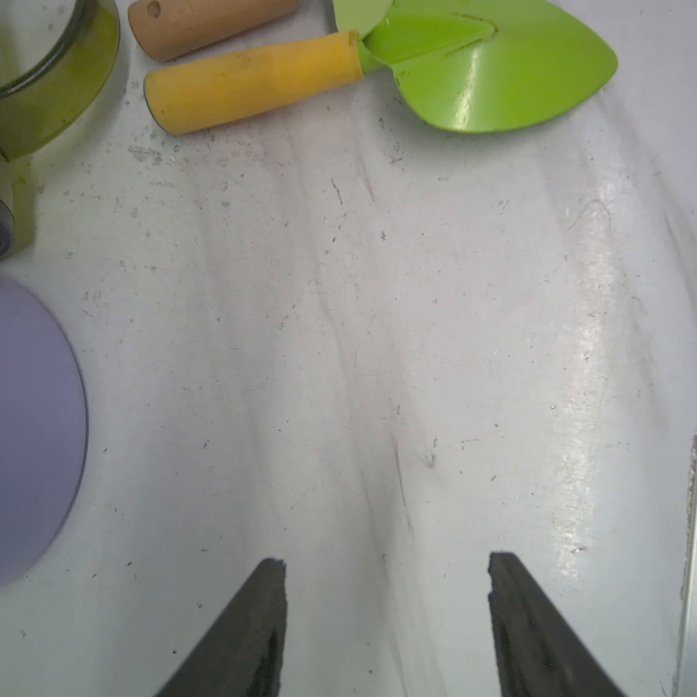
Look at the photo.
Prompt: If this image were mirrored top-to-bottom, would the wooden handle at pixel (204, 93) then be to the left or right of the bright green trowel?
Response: Left.

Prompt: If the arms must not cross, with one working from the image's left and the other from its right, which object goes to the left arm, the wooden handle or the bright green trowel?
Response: The wooden handle.

